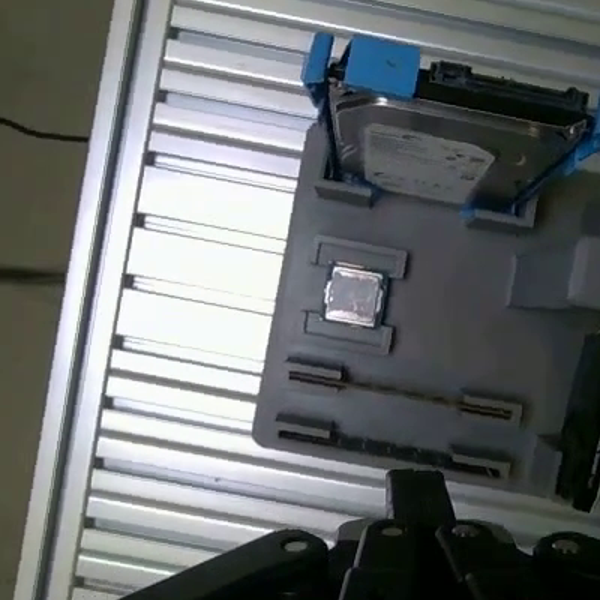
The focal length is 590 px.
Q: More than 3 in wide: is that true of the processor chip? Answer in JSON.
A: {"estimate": false}
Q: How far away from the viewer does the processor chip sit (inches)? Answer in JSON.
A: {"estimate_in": 14.1}
